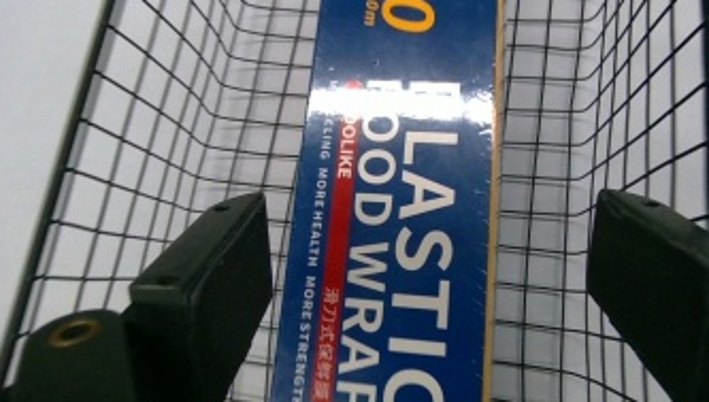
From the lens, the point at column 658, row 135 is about 159 mm away.
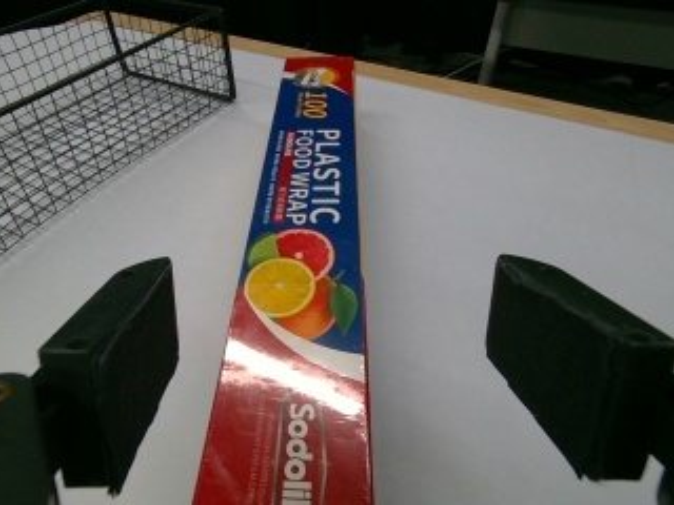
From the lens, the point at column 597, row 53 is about 1442 mm away.
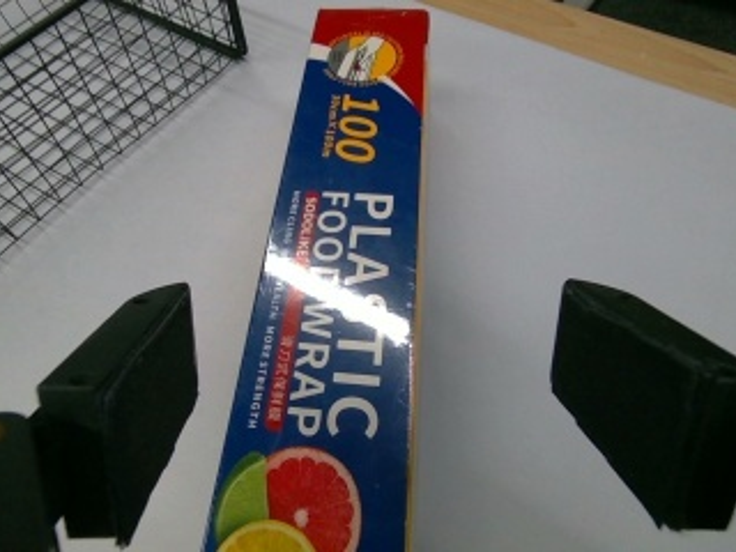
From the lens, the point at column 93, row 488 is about 63 mm away.
